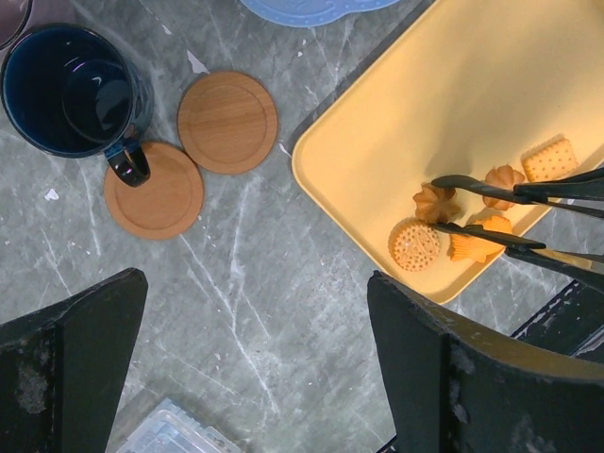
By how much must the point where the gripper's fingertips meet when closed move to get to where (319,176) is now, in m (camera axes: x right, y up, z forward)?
(0.033, 0.065, 0.237)

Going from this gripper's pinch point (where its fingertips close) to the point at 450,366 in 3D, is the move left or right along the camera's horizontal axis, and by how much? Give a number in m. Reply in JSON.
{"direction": "right", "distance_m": 0.047}

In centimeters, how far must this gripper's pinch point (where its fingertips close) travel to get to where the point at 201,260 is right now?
25.4

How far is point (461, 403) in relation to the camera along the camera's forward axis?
0.257 ft

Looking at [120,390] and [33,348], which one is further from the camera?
[120,390]

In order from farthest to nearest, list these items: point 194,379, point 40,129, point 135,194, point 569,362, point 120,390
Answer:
point 194,379 → point 135,194 → point 40,129 → point 120,390 → point 569,362

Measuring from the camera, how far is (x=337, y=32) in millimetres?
365

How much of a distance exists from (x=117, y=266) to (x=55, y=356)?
320 mm

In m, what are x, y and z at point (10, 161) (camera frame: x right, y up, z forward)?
(-0.263, 0.058, 0.346)

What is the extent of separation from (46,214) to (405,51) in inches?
14.19

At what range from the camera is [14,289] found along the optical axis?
368 millimetres

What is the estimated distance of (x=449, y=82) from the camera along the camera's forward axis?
385mm

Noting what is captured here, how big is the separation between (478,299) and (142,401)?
0.367 meters

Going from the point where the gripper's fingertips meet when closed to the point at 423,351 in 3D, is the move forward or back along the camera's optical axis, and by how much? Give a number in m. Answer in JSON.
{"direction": "back", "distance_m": 0.051}

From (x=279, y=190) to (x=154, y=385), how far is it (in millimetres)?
239

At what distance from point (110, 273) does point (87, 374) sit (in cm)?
30.8

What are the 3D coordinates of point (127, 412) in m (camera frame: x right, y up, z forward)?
(-0.182, -0.195, 0.410)

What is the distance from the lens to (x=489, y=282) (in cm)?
43.5

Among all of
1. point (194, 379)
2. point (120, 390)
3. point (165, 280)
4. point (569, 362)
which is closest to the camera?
point (569, 362)

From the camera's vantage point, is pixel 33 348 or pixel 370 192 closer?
pixel 33 348

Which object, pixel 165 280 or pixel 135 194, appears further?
pixel 165 280

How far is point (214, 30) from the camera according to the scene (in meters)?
0.350

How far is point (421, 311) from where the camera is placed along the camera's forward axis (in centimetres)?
10.3

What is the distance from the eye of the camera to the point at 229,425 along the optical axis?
428 mm

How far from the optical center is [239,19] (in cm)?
35.1

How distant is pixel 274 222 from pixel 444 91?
7.82 inches

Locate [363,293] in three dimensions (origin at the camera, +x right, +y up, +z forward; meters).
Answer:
(0.062, -0.067, 0.418)
